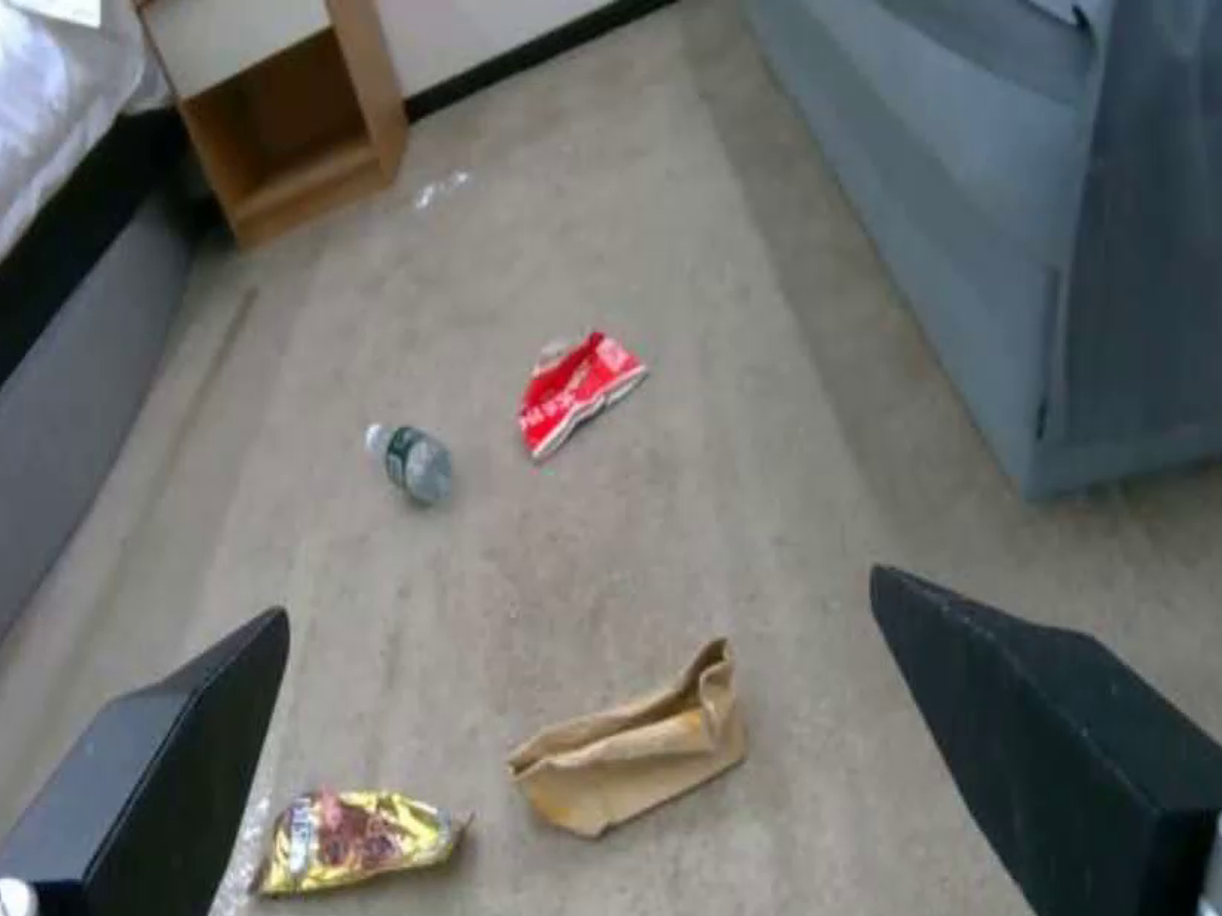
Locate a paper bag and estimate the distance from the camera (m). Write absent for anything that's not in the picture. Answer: <633, 741>, 0.549 meters
